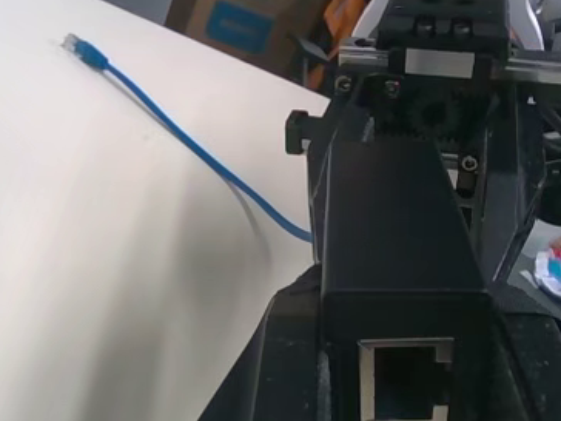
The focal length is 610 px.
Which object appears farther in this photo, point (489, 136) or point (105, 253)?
point (105, 253)

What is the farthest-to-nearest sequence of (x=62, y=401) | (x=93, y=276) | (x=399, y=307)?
(x=93, y=276)
(x=62, y=401)
(x=399, y=307)

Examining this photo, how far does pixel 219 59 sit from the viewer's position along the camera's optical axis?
59.1cm

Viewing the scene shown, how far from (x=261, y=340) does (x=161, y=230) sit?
10.27 inches

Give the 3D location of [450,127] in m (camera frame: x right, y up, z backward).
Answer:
(0.048, 0.023, -0.169)

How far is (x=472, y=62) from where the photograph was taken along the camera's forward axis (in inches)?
6.33

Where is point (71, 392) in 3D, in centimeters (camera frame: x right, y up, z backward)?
(-7.5, -6.6, -22.5)

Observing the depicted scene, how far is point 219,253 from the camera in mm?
332

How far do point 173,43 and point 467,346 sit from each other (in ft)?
1.765

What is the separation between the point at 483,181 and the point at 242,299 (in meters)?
0.182

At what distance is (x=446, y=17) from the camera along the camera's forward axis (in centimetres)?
16.5

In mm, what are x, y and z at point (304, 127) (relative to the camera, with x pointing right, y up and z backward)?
(7, 24, -181)

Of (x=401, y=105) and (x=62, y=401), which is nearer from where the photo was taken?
(x=401, y=105)

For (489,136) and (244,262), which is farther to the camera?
(244,262)

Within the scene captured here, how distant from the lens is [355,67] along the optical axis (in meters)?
0.169

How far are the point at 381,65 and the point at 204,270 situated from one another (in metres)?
0.177

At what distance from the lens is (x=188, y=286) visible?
0.300 m

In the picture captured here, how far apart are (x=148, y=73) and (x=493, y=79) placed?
37.6 cm

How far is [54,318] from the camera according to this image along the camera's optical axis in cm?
25.1

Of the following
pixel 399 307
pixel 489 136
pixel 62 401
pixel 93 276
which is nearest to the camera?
pixel 399 307

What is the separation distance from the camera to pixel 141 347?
0.838 ft

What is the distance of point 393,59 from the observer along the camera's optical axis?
0.165 metres
